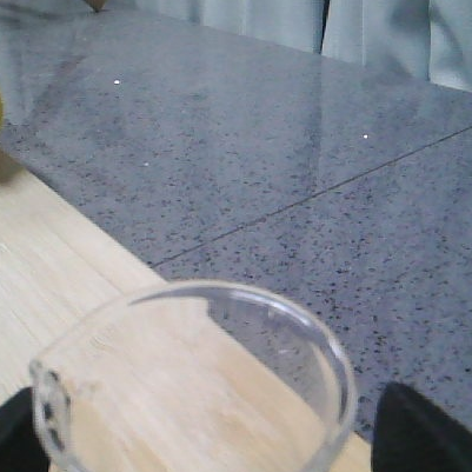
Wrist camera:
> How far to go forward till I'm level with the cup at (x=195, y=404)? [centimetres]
4.1cm
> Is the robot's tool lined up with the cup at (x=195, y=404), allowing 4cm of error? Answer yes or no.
yes
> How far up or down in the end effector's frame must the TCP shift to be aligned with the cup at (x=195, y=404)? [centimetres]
down by 2.3cm
